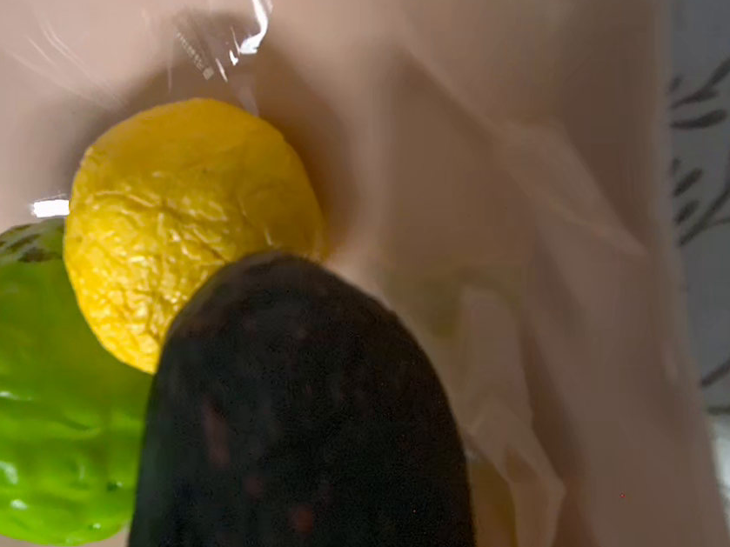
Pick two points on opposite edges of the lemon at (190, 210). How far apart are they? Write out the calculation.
True size ≈ 4.9 cm
Endpoints: (74, 288), (289, 144)
Size in pixels = √((289 - 74)² + (288 - 144)²) = 259 px
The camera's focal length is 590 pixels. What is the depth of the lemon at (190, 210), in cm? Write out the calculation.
Depth = focal length · true size / size in pixels = 590 · 4.9 / 259 = 11.2 cm
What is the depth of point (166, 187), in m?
0.10
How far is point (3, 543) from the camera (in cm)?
19.5
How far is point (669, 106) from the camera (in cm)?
9.6
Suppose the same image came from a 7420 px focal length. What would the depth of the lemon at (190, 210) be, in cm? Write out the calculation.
Depth = focal length · true size / size in pixels = 7420 · 4.9 / 259 = 140.4 cm
